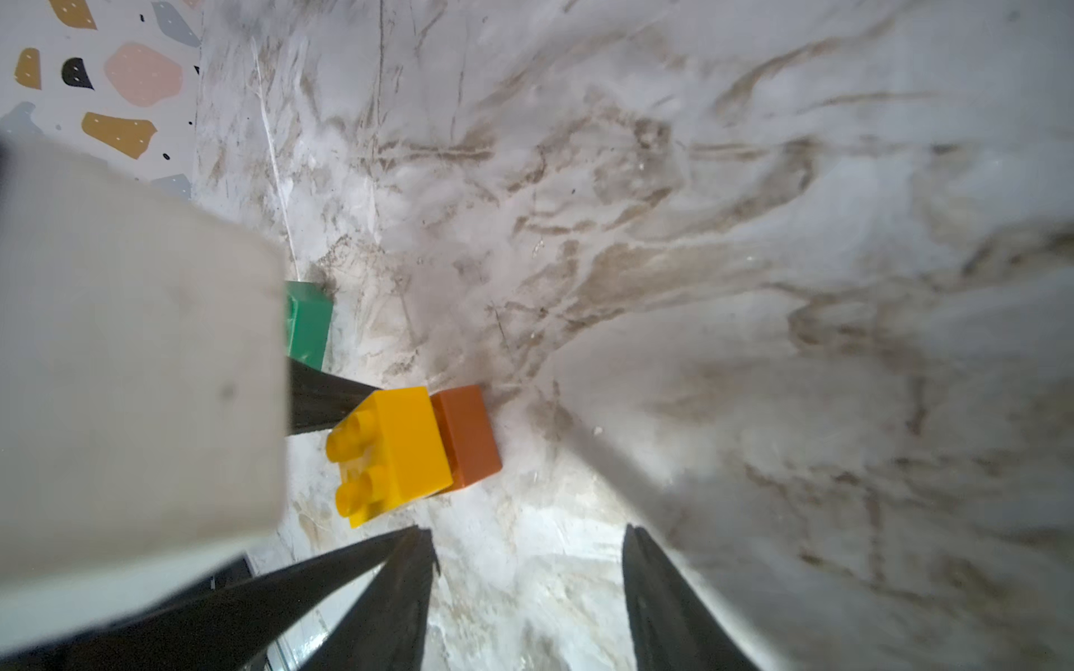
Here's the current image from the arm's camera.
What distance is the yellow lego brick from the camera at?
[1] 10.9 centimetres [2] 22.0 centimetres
1

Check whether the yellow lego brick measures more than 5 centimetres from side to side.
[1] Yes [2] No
2

